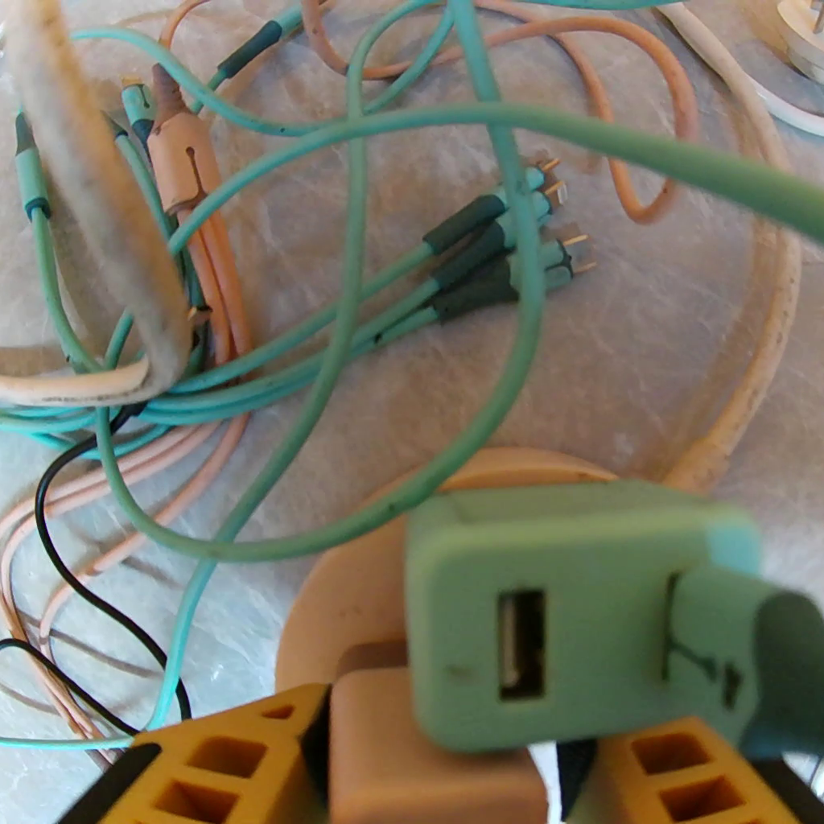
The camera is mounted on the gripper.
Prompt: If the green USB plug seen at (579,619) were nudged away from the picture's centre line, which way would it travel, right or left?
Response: Right

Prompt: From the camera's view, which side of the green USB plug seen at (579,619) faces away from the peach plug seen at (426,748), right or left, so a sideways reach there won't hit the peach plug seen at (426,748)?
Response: Right

